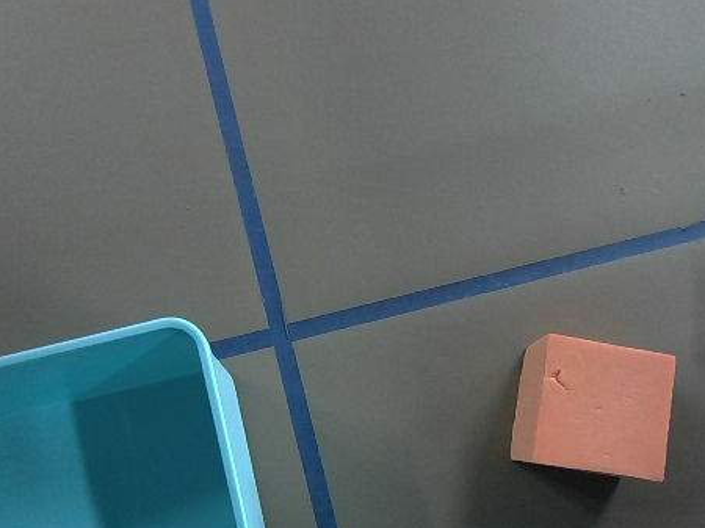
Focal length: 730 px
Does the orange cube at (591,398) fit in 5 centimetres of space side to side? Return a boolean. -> False
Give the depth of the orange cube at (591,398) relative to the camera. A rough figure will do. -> Approximately 34 centimetres
